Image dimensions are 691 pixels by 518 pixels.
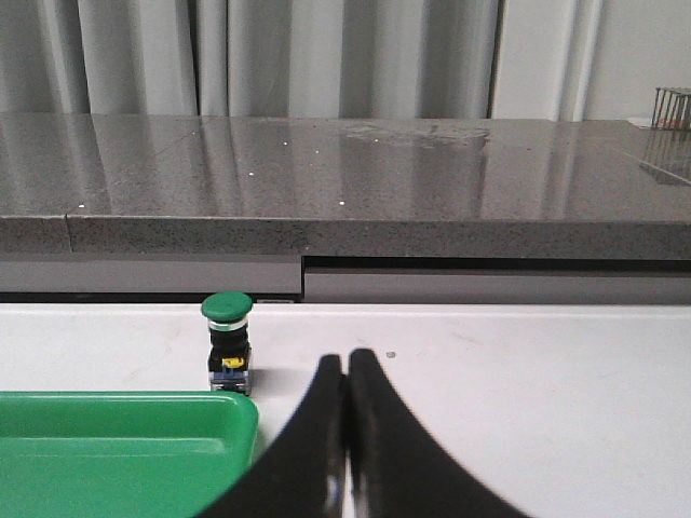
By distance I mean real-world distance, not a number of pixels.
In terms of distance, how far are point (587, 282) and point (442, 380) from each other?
0.222m

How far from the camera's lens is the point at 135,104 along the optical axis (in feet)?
3.640

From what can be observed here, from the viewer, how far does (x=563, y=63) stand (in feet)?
3.437

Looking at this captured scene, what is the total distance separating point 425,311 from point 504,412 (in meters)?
0.159

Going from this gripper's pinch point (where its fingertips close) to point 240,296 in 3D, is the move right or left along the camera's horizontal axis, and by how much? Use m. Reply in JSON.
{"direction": "left", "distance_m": 0.083}

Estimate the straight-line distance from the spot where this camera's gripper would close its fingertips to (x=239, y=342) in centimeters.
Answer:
30.4

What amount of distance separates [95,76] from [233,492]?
1.151 meters

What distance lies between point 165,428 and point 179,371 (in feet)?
0.254

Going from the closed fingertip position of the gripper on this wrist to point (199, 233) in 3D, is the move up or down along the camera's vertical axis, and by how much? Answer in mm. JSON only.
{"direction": "up", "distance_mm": 45}

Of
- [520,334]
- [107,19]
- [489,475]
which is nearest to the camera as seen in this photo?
[489,475]

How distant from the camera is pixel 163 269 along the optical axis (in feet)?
1.810

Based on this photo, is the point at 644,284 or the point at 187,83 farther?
the point at 187,83

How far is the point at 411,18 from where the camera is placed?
101.7 centimetres

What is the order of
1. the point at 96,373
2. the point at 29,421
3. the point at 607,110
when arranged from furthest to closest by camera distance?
the point at 607,110, the point at 96,373, the point at 29,421

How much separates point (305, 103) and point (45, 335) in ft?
2.446

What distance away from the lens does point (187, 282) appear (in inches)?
21.98

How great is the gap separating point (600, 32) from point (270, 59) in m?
0.648

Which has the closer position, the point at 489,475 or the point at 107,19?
the point at 489,475

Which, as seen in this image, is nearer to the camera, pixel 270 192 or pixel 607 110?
pixel 270 192

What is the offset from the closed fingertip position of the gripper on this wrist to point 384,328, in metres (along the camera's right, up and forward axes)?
(0.039, -0.048, 0.403)

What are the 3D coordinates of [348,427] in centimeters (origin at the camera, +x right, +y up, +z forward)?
(0.1, -3.0, 8.7)

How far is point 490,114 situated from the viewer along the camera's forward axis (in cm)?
110.6

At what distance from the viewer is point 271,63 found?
3.535 ft

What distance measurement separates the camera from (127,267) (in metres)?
0.550

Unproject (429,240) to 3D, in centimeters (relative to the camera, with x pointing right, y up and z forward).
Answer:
(8.6, 0.6, 52.7)

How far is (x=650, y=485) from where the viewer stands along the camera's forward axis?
34.8 cm

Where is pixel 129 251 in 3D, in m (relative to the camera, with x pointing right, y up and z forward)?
(-0.211, -0.005, 0.530)
